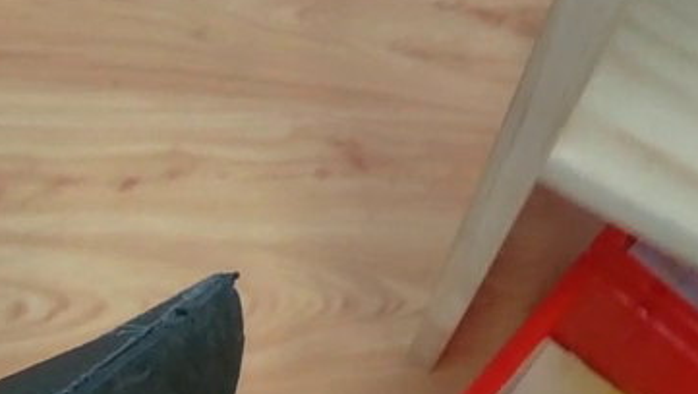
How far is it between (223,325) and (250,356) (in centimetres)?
26.6

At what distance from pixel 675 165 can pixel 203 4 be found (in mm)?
344

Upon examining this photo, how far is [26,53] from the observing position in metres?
0.473

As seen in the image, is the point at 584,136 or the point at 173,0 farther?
the point at 173,0

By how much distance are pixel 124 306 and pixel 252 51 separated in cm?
16.0

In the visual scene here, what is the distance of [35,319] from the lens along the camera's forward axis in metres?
0.406

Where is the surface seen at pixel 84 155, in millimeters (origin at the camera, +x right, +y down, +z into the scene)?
(-131, -21, 447)

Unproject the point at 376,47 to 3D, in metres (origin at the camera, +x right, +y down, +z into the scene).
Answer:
(0.017, -0.087, 0.492)

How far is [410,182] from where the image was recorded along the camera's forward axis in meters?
0.451

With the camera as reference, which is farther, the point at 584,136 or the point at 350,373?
the point at 350,373

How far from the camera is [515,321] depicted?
0.414m

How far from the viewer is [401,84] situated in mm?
480

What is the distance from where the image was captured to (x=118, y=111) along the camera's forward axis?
460 mm

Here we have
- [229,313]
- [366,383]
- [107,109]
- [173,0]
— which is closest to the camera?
[229,313]

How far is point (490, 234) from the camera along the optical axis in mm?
263

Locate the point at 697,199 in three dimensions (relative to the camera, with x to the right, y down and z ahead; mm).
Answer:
(92, 1, 211)

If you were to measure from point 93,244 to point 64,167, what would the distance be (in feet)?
0.151

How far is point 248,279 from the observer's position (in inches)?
16.57

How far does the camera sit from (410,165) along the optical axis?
1.495 feet

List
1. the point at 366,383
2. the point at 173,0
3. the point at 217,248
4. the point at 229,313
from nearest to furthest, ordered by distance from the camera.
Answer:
the point at 229,313 < the point at 366,383 < the point at 217,248 < the point at 173,0

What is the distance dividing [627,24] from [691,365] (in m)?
0.171

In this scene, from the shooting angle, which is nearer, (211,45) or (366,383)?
(366,383)

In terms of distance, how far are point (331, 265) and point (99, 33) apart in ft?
0.608
